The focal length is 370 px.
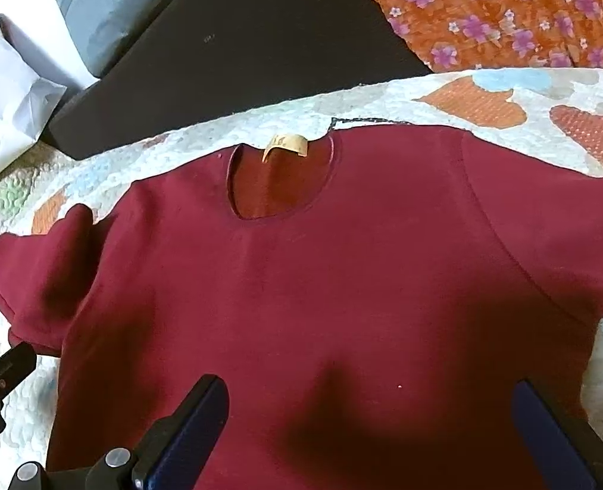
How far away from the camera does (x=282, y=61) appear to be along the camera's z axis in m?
0.403

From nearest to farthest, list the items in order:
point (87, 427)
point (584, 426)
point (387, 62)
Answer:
point (584, 426) → point (87, 427) → point (387, 62)

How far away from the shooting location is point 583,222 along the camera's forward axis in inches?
6.65

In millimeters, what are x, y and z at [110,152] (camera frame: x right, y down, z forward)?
(-303, -147, 508)

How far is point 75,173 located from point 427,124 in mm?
521

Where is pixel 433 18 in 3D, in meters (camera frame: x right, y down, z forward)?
(0.132, -0.256, 0.332)

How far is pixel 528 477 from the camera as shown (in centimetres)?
11.0

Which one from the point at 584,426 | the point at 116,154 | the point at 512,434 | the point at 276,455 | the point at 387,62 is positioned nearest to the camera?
the point at 584,426

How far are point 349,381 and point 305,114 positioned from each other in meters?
0.290

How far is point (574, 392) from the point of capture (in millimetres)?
121

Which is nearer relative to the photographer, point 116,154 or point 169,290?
point 169,290

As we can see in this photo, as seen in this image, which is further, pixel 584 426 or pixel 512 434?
pixel 512 434

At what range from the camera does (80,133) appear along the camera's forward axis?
0.541 meters

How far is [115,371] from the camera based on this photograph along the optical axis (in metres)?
0.222

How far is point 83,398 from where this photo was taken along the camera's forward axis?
0.696 feet

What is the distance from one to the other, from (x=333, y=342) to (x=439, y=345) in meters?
0.055

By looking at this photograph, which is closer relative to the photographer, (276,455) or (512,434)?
(512,434)

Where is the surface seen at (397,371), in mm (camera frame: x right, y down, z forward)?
(45, 60, 162)

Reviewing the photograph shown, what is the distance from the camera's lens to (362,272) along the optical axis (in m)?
0.209

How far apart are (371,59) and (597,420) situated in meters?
0.405

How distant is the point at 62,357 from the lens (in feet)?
0.786

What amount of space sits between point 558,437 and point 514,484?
76 mm

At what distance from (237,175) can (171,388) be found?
0.188 metres
